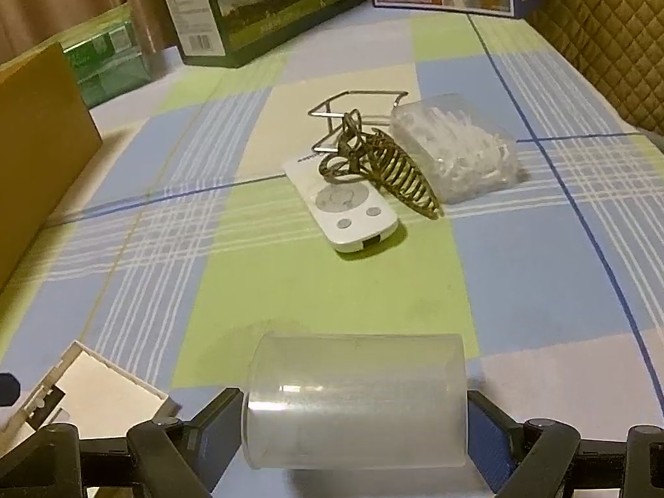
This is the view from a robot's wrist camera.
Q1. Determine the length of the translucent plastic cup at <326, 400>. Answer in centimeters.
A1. 6.2 cm

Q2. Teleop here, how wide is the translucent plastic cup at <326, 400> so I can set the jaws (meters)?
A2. 0.040 m

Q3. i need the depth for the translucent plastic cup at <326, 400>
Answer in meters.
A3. 0.132 m

